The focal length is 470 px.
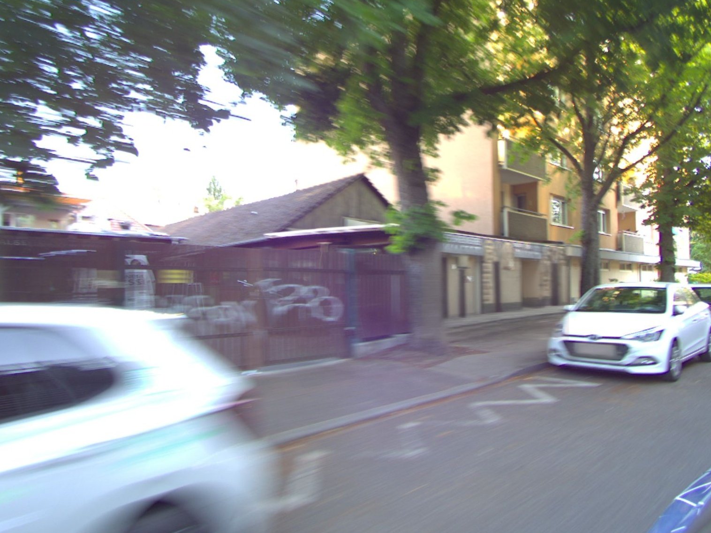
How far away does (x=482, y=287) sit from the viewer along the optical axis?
39.9ft

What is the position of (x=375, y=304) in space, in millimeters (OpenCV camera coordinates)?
(389, 721, 9369)

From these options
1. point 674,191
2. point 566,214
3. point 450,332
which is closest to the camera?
point 450,332

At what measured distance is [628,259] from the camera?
2943 cm

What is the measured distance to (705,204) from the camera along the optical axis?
23.8m

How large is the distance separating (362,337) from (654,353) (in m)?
4.71

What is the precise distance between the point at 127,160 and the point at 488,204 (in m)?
14.4

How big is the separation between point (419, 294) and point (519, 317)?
5.36 metres

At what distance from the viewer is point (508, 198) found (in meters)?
21.6

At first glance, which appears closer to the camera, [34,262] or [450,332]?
[34,262]

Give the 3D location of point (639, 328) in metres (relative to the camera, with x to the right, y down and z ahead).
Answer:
(4.15, 0.87, 7.21)

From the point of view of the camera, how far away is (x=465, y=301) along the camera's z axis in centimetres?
1166

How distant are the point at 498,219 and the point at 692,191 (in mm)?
8937

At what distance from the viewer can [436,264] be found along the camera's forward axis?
9.22 metres

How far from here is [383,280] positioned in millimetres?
9548

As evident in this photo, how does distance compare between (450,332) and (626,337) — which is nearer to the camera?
(626,337)

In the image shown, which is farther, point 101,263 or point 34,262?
point 101,263

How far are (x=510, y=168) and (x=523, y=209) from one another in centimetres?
379

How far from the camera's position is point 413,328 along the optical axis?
9325 mm

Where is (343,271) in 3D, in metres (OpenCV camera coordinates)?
(-0.23, 0.09, 8.77)

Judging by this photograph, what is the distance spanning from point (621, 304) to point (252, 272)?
7106mm

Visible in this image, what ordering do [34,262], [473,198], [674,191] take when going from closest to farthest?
1. [34,262]
2. [473,198]
3. [674,191]

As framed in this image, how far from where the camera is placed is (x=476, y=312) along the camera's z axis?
11.9m
